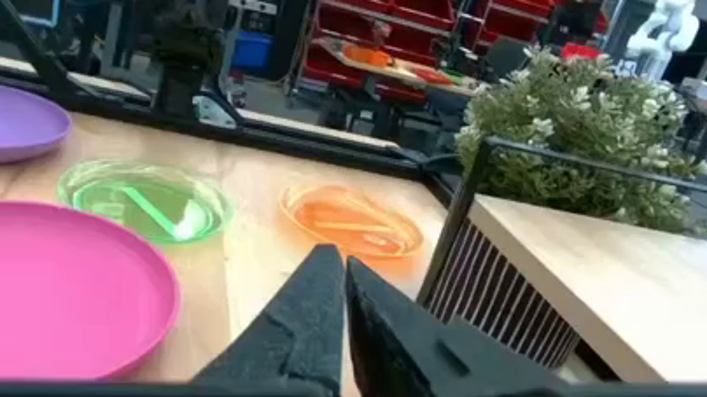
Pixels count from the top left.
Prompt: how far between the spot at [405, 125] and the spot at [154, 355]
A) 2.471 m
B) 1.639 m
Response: A)

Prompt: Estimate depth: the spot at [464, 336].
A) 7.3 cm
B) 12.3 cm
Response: A)

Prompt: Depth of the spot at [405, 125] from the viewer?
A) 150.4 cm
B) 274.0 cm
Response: B)

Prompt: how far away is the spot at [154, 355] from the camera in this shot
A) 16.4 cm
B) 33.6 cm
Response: B)

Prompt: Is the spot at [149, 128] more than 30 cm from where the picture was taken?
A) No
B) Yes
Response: B)

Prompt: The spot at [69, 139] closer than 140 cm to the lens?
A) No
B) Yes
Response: B)

